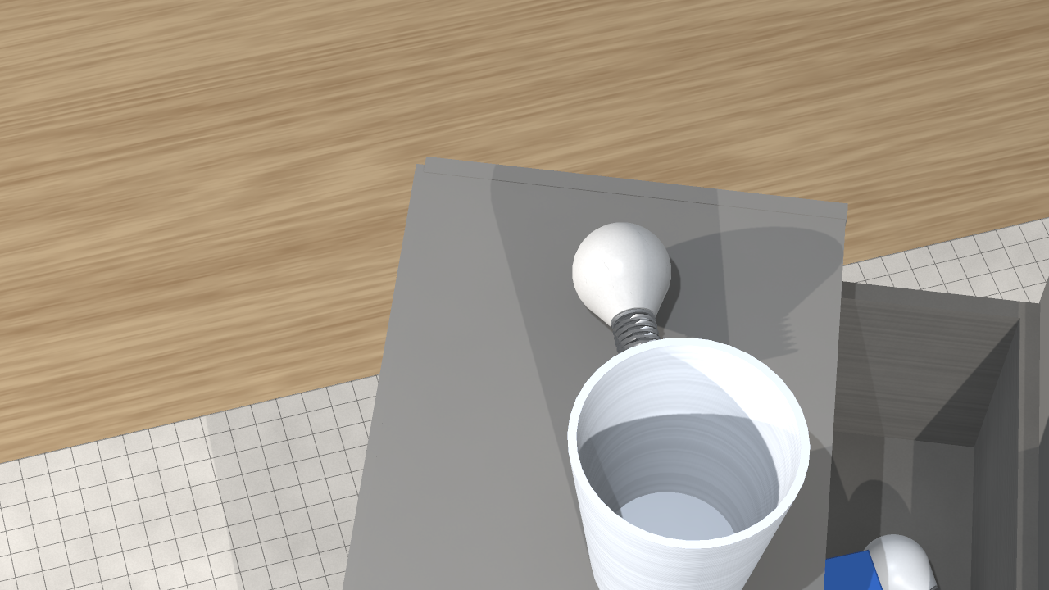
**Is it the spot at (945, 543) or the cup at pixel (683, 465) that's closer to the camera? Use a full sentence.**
Of the spot at (945, 543) and the cup at pixel (683, 465), the one in front from the camera's view is the cup at pixel (683, 465).

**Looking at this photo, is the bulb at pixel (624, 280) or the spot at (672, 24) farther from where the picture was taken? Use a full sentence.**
In this photo, of the bulb at pixel (624, 280) and the spot at (672, 24), the more distant one is the spot at (672, 24).

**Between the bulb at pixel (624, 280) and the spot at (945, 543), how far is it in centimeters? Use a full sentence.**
A string stretched from the spot at (945, 543) to the bulb at pixel (624, 280) would measure 22.7 cm.

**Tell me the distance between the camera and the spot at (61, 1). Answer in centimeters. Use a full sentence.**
In camera coordinates, the spot at (61, 1) has a depth of 269.5 cm.

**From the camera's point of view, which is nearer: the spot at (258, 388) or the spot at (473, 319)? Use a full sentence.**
Between the spot at (258, 388) and the spot at (473, 319), the one closer to the camera is the spot at (473, 319).

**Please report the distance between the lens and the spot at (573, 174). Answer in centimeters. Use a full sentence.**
In this image, the depth of the spot at (573, 174) is roughly 101.6 cm.

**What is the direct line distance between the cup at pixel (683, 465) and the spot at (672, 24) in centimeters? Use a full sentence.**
The distance from the cup at pixel (683, 465) to the spot at (672, 24) is 181.4 cm.

